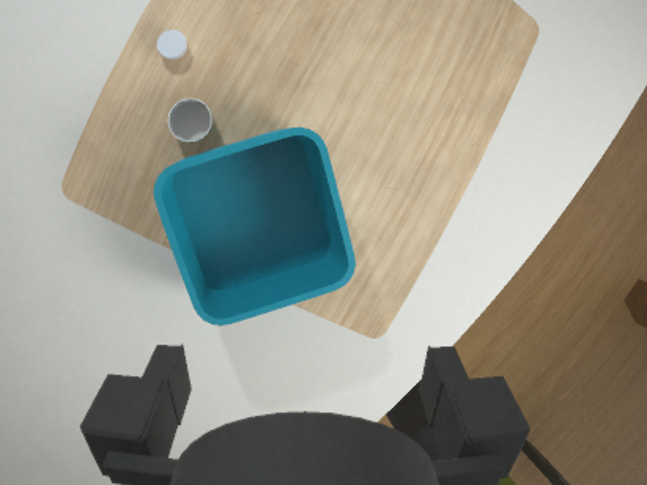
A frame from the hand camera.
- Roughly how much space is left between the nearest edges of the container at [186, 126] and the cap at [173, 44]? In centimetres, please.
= 4
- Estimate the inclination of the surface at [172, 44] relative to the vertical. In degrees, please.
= 89
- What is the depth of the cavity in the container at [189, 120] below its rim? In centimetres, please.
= 2
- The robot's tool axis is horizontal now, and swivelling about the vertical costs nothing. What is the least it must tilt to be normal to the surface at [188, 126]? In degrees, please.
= 89
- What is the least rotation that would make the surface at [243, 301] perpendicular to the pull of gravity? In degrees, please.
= 90
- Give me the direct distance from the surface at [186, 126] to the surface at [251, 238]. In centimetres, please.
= 12
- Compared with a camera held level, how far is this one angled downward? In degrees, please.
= 71
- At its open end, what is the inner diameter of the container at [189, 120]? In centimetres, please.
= 3
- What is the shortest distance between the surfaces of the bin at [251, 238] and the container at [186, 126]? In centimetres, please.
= 1
